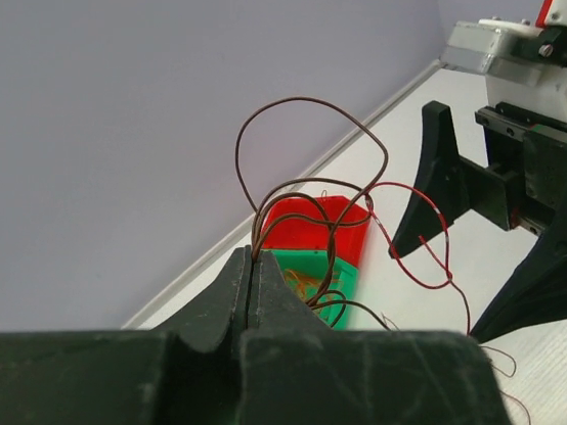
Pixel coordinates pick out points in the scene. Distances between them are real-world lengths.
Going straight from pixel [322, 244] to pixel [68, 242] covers 45.9 cm.
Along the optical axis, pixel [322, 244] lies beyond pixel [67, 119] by 14.2 cm.
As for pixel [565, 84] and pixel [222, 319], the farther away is pixel [565, 84].
